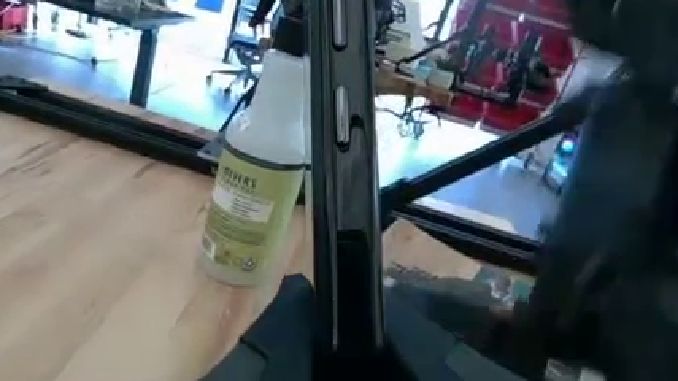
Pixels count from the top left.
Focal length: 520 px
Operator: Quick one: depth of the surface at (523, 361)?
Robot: I'd estimate 0.24 meters.
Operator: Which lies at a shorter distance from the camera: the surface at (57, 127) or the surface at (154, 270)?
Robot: That would be the surface at (154, 270).
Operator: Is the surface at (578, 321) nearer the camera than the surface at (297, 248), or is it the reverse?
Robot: It's the surface at (578, 321).
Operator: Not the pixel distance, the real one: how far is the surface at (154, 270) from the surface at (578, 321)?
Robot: Around 0.31 meters.
